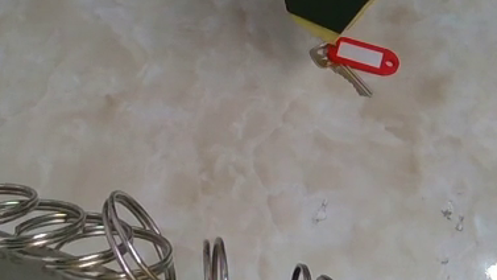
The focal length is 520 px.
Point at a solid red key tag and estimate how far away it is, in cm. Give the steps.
Pixel: (361, 56)
Opposite edges: (328, 47), (398, 66)
Span in pixels = √((398 - 328)² + (66 - 47)²) = 73 px
Actual span ≈ 4.9 cm
Distance from the camera = focal length · actual span / span in pixels = 520 · 4.9 / 73 = 34.9 cm
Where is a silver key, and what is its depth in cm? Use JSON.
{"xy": [319, 58], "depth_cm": 35.7}
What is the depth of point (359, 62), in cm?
35.0
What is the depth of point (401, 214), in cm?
29.3
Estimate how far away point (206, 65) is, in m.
0.36
